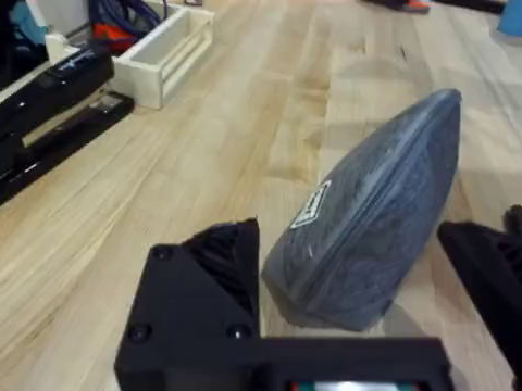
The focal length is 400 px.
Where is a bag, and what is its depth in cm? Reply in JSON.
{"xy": [367, 250], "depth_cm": 20.5}
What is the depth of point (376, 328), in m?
0.248
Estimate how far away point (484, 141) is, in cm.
43.8
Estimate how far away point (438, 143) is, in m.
0.246
